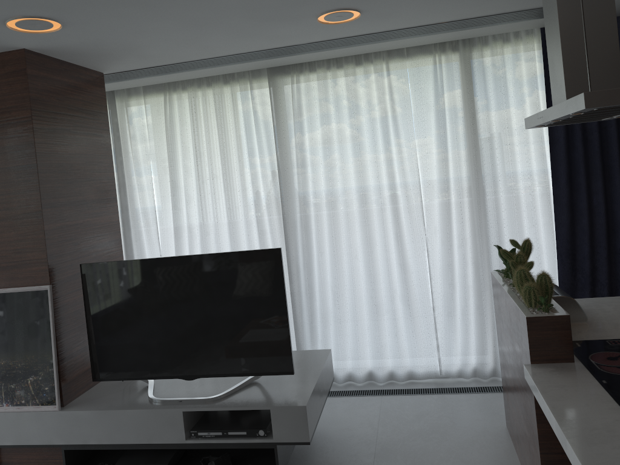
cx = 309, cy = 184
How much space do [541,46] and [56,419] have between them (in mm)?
3952

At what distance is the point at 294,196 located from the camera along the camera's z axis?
431 cm

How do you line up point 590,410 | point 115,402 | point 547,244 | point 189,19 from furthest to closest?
point 547,244
point 115,402
point 189,19
point 590,410

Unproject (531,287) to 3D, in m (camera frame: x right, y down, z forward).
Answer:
(0.99, 0.46, 2.38)

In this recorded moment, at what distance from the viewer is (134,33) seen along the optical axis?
296 centimetres

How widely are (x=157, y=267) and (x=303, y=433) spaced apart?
1.21 m

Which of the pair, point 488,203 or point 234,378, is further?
point 488,203

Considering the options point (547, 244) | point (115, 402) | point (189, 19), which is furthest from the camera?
point (547, 244)

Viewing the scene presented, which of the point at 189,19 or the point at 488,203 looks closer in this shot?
the point at 189,19

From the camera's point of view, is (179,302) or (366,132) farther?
(366,132)

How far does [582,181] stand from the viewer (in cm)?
380

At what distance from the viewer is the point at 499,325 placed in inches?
124

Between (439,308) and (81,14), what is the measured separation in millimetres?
3139

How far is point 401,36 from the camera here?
3.61 meters

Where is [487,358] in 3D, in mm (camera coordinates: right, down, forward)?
(1334, 1301, 4015)

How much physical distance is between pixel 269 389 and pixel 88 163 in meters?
1.85

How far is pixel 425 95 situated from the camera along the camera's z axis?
4059 mm

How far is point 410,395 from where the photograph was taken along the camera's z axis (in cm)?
391

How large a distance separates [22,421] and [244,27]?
257 cm

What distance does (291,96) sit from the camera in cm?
428

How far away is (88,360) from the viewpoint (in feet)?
10.8

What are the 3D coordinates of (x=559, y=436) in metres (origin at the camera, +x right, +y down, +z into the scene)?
(0.82, 0.82, 1.75)

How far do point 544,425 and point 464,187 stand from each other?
80.3 inches
